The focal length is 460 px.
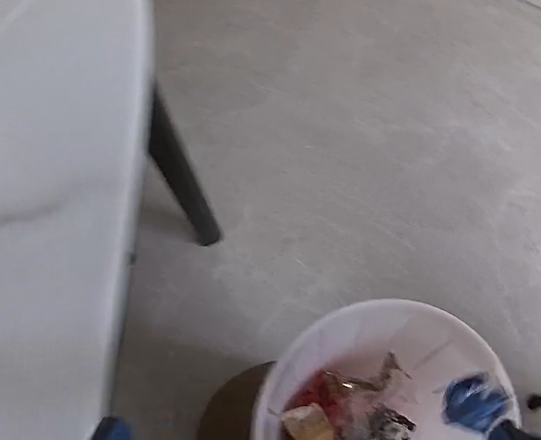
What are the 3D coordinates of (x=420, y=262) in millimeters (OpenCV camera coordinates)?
(336, 91, 986)

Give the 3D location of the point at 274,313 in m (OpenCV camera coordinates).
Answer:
(0.008, 0.196, 0.943)

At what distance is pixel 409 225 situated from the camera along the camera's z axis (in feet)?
3.375

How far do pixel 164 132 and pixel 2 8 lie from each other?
35.4 cm

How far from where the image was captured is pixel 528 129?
1.171 metres

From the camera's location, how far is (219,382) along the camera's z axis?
880mm

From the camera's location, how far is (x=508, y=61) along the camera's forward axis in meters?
1.298

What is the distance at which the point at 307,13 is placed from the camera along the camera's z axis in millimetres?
1385

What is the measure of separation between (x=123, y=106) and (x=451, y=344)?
0.374 meters

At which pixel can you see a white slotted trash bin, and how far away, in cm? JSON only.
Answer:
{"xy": [454, 336], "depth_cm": 40.9}

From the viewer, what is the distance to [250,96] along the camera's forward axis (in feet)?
3.988

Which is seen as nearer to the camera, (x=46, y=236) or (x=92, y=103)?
(x=46, y=236)

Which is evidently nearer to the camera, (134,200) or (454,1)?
(134,200)

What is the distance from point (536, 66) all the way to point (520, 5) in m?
0.377

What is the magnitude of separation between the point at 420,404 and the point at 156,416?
22.43 inches

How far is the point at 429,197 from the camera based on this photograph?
106.3 cm

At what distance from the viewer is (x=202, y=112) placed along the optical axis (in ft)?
3.926

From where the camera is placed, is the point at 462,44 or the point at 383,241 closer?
the point at 383,241
